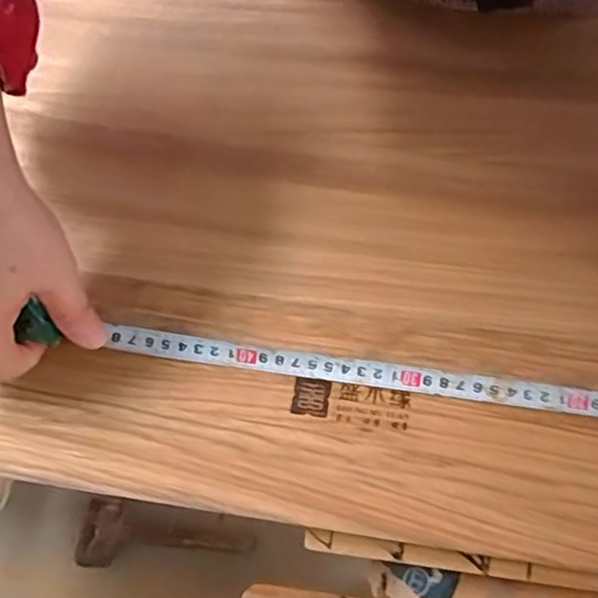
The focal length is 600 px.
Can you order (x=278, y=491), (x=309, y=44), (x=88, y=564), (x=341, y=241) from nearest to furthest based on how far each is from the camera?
(x=278, y=491), (x=341, y=241), (x=309, y=44), (x=88, y=564)

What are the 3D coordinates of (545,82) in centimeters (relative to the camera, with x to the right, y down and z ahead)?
(16.8, -14.5, 39.2)

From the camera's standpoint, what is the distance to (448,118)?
407 millimetres

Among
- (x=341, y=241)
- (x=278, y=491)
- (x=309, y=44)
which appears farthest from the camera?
(x=309, y=44)

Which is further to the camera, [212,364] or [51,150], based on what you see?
[51,150]

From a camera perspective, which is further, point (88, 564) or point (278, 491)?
point (88, 564)

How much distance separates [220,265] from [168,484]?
5.43 inches

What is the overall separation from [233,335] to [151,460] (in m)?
0.088

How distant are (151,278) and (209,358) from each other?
0.069m

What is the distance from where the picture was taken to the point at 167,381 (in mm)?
386

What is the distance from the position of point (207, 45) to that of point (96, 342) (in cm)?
22.0

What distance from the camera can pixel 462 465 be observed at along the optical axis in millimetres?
338

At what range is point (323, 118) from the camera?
0.423 m

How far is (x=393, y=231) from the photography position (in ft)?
1.277

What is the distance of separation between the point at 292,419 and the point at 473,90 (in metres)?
0.251

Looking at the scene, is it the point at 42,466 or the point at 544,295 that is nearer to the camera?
the point at 544,295

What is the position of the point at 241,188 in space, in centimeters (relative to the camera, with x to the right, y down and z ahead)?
(-3.4, -7.2, 42.3)

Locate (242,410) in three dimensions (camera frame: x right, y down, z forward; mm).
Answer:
(-30, 68, 370)

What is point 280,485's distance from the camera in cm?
35.0

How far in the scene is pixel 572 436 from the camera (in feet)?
1.076

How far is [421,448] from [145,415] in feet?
0.546

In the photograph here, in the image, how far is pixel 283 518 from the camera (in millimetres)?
346

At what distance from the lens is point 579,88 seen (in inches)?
15.09
